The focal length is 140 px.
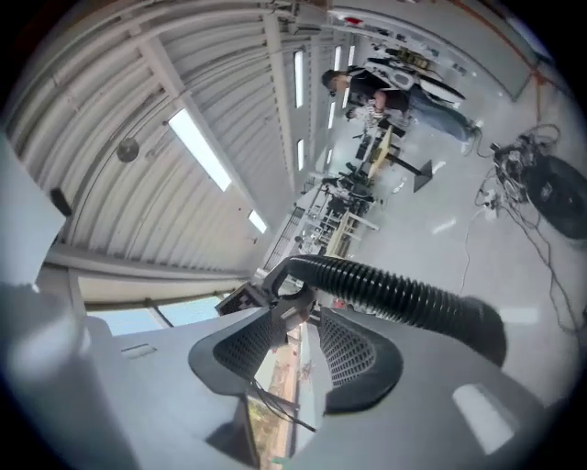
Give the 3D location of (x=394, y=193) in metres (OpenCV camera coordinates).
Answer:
(1.993, -0.911, 2.321)

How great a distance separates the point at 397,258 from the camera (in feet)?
4.973

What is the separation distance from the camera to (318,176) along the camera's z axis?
482.6 cm

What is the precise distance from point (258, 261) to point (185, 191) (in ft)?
12.335

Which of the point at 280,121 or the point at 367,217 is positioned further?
the point at 367,217

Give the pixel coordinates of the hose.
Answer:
[404,292]

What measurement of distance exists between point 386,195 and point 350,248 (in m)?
1.830

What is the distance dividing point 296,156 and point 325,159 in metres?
1.696

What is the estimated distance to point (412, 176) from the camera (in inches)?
69.27

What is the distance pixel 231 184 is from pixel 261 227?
4.789ft

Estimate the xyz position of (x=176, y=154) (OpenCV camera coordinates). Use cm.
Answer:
(-136.7, -98.2, 116.9)

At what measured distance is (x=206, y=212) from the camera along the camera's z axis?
6.775ft

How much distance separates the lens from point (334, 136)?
4640mm

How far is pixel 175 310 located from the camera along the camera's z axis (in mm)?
1502

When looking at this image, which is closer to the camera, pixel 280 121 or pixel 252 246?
pixel 280 121

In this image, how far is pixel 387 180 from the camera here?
2.961 meters

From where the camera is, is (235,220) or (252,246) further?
(252,246)

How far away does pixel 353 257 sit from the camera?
337.4cm
